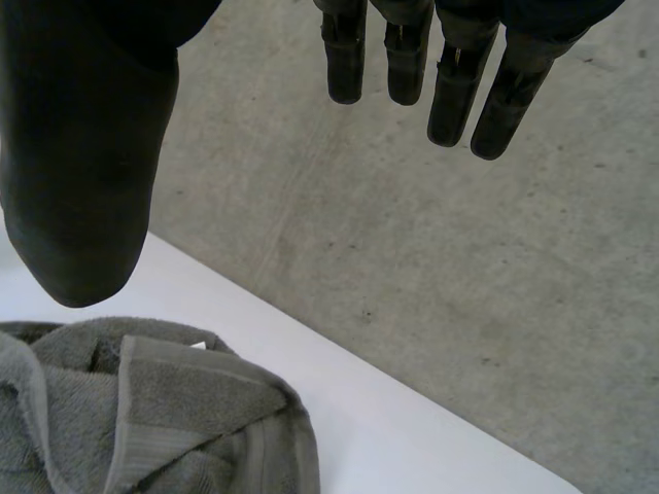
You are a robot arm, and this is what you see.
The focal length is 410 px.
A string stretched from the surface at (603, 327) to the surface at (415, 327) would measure 27.5 centimetres.
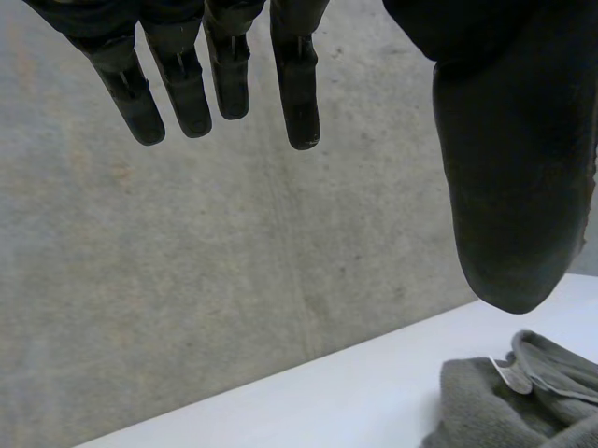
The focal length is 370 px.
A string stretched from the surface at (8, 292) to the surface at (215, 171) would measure 36.2 centimetres.
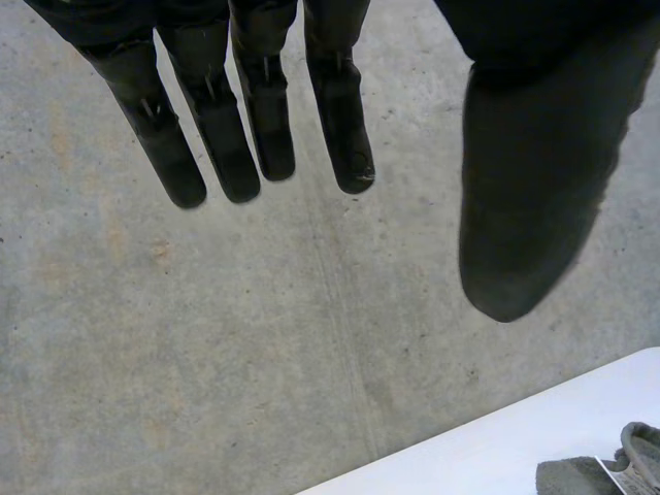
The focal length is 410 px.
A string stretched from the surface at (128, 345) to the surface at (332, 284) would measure 31.8 centimetres.
